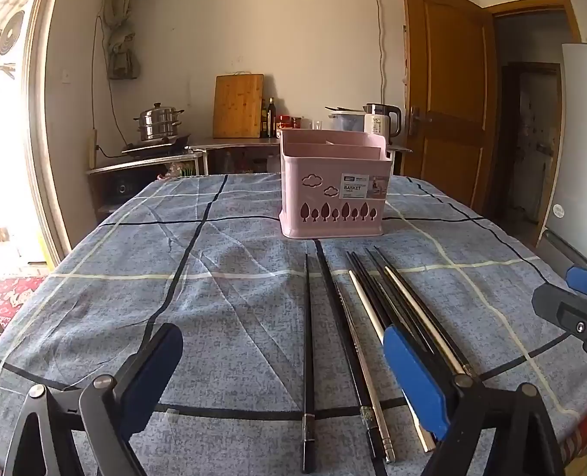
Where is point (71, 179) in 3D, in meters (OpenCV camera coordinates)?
(-1.186, -0.338, 1.030)

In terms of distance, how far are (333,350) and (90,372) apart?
0.640 ft

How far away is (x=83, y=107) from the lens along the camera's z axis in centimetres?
100.7

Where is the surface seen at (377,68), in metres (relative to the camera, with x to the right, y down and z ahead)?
(0.593, -1.188, 1.516)

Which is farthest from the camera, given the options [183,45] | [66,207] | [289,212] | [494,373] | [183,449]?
[183,45]

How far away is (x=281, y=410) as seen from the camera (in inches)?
5.51

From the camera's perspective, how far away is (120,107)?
1.390m

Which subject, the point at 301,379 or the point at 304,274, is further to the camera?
the point at 304,274

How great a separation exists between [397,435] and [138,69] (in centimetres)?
211.4

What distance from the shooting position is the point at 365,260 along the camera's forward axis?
30.7 cm

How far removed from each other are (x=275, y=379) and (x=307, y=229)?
22.8cm

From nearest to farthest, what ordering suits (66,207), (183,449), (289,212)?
1. (183,449)
2. (289,212)
3. (66,207)

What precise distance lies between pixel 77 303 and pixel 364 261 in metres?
0.333

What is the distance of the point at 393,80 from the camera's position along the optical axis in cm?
155.8

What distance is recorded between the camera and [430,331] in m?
0.200

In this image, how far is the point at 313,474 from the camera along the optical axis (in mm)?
101

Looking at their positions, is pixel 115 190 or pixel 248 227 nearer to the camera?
pixel 248 227

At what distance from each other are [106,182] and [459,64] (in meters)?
2.341

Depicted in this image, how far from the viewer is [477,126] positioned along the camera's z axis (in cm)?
137.3

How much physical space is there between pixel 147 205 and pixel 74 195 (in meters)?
1.099

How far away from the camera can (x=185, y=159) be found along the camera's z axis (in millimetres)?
1225

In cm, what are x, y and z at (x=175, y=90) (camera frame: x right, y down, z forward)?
(-78.1, -101.0, 147.0)

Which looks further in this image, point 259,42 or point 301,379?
point 259,42
